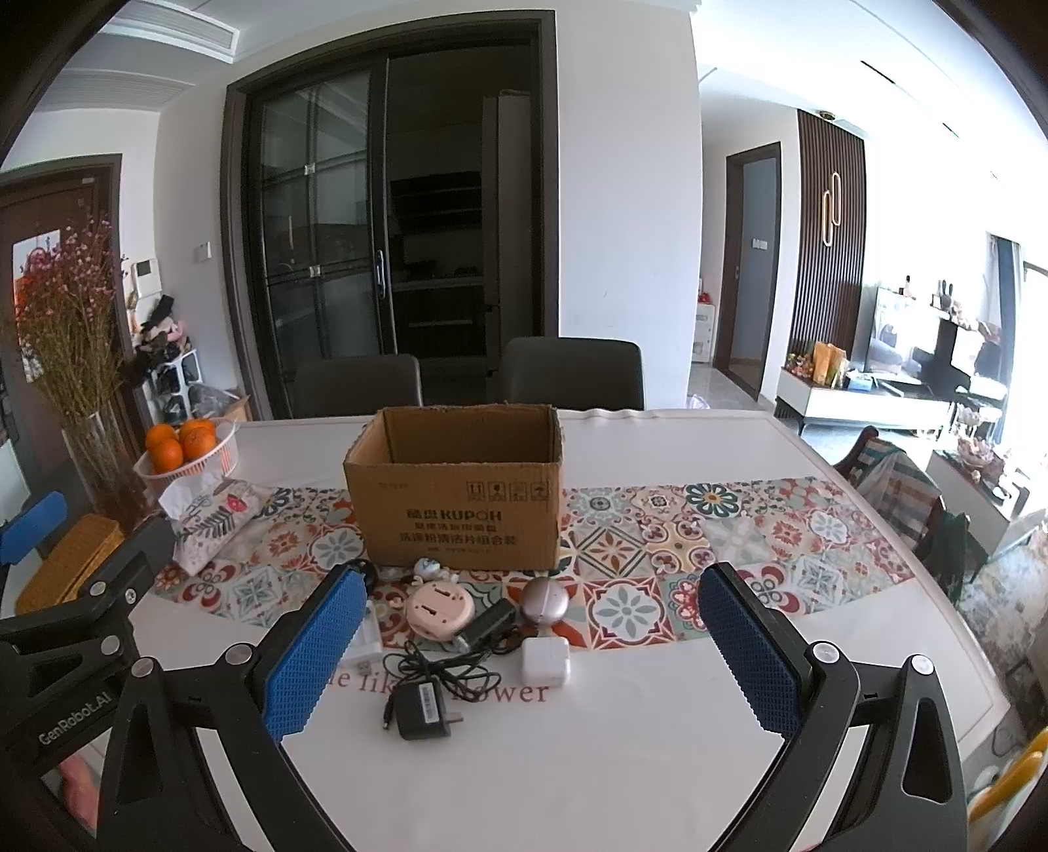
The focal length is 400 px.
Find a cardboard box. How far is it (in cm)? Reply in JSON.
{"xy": [459, 505], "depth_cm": 40.8}
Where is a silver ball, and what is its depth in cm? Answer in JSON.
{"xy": [545, 601], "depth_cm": 39.3}
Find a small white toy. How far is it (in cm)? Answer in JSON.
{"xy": [433, 567], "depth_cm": 43.7}
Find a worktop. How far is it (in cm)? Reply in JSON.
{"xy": [655, 754], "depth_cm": 26.3}
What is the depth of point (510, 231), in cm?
159.6
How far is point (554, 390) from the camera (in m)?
1.03
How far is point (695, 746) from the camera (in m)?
0.26
